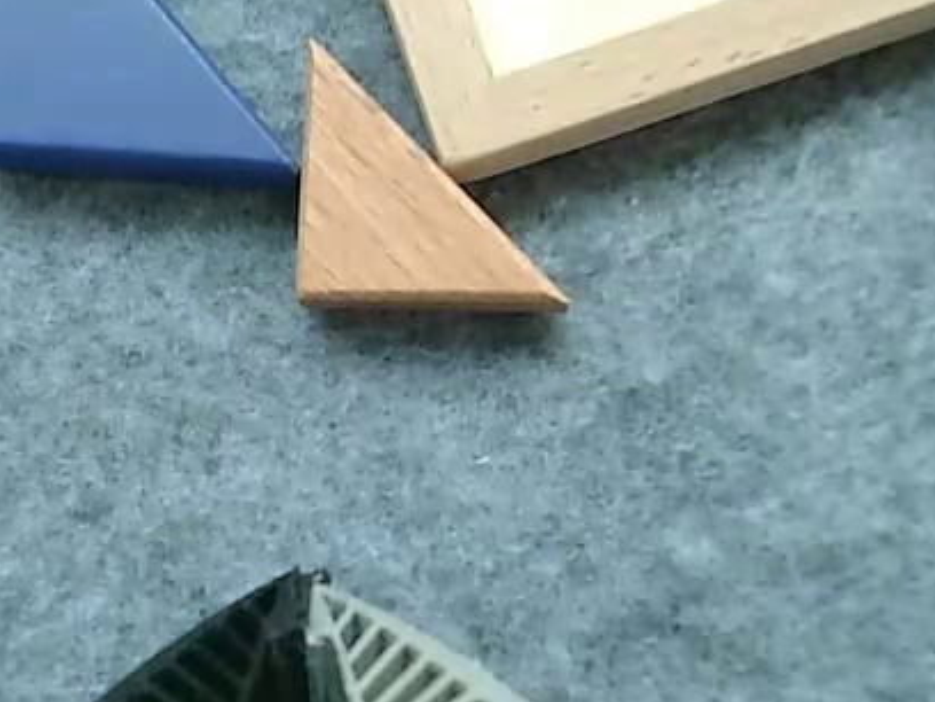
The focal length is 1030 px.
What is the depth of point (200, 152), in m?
0.134
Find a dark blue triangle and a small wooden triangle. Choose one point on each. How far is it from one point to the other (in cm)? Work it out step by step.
Dark blue triangle: at (85, 83), depth ≈ 13.7 cm
Small wooden triangle: at (393, 235), depth ≈ 13.0 cm
Difference across the image ≈ 4.5 cm
Depth difference = 13.7 - 13.0 = 0.7 cm
Straight-line distance = √(difference across the image² + depth difference²) = √(4.5² + 0.7²) = 4.6 cm
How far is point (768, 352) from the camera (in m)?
0.131
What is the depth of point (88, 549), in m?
0.141
